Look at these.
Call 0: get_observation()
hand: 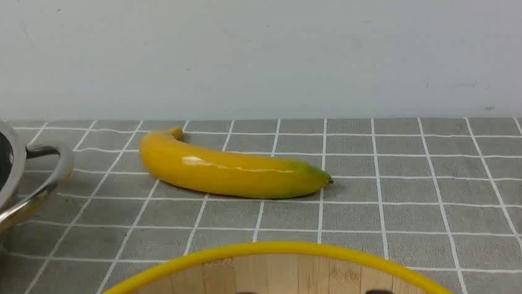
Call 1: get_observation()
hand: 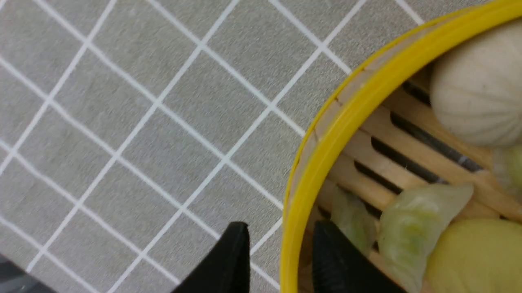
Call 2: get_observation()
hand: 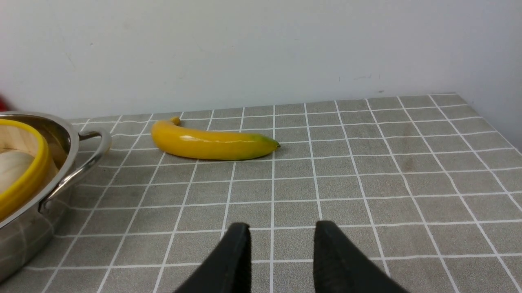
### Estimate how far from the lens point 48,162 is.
approximately 35.7 cm

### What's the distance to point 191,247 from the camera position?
approximately 34.2 cm

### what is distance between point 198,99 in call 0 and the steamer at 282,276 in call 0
approximately 31.3 cm

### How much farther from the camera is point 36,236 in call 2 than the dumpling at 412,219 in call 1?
16.1 cm

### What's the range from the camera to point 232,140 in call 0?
approximately 56.2 cm

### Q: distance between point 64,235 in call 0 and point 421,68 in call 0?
approximately 35.9 cm

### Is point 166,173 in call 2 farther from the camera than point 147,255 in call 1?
yes

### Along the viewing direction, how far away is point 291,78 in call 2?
approximately 56.3 cm

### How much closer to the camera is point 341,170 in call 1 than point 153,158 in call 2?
30.3 cm

